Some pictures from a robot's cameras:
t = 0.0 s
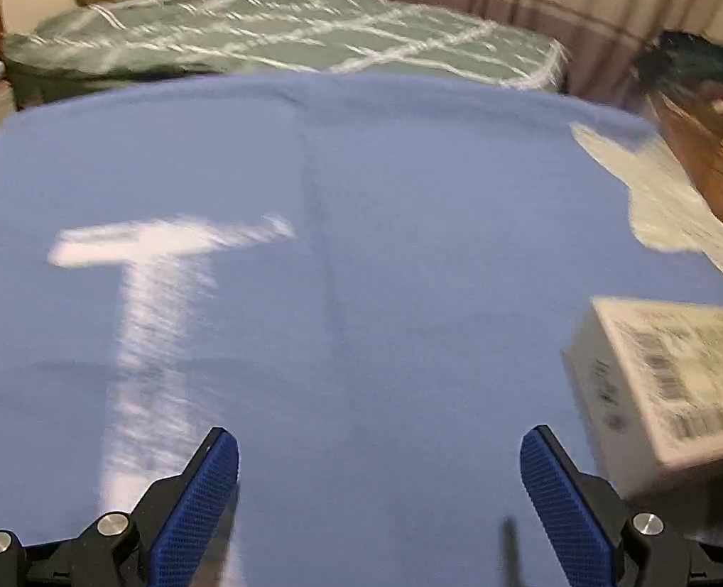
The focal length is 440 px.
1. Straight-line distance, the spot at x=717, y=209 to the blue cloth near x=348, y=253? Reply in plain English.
The spot at x=717, y=209 and the blue cloth near x=348, y=253 are 40.7in apart.
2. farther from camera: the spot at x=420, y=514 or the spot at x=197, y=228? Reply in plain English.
Ranking the spot at x=420, y=514 and the spot at x=197, y=228 by depth, the farther comes out as the spot at x=197, y=228.
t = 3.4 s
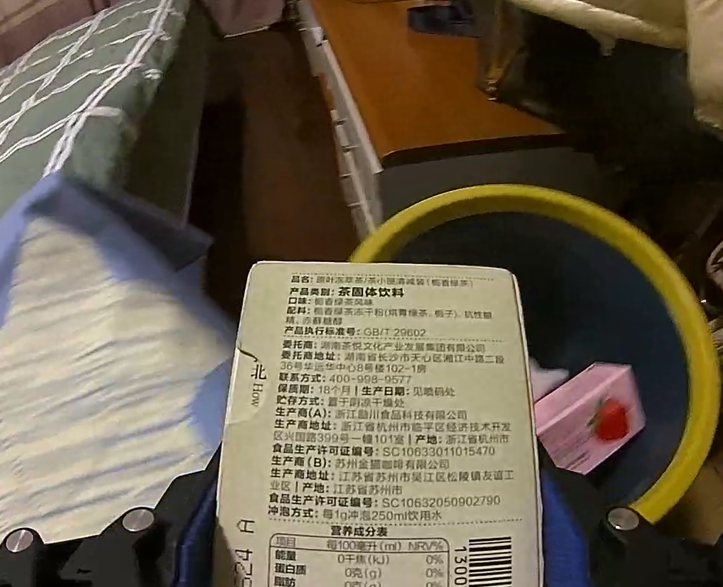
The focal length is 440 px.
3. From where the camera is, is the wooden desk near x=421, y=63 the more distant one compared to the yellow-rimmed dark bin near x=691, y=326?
yes
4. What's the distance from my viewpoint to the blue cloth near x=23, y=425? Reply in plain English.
The camera is separated from the blue cloth near x=23, y=425 by 6.2in.
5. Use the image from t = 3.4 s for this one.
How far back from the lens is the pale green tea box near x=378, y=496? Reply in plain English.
The pale green tea box near x=378, y=496 lies at roughly 3.2in from the camera.
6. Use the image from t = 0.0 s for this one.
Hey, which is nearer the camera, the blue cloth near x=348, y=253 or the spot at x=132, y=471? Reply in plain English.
Of the blue cloth near x=348, y=253 and the spot at x=132, y=471, the camera is closer to the spot at x=132, y=471.
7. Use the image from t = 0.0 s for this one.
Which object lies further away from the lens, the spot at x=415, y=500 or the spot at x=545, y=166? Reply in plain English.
For the spot at x=415, y=500 versus the spot at x=545, y=166, the deeper object is the spot at x=545, y=166.
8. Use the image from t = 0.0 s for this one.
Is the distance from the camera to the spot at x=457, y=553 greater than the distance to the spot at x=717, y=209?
no
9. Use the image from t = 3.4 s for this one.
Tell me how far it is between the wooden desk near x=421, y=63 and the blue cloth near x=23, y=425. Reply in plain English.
Measured in 3D, the distance from the wooden desk near x=421, y=63 to the blue cloth near x=23, y=425 is 29.1in.
